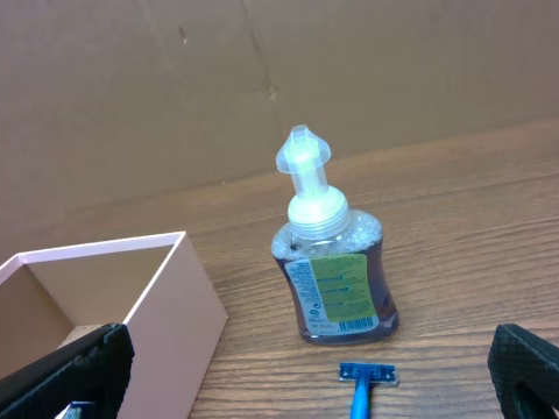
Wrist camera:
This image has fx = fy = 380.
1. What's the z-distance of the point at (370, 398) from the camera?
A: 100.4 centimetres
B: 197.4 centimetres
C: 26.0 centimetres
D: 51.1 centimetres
C
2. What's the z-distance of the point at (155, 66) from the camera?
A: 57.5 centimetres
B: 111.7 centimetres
A
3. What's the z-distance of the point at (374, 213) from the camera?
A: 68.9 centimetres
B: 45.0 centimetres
B
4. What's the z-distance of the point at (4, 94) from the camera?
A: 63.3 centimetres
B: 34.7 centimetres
A
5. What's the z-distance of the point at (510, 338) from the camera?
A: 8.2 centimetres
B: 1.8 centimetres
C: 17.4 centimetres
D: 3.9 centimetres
A
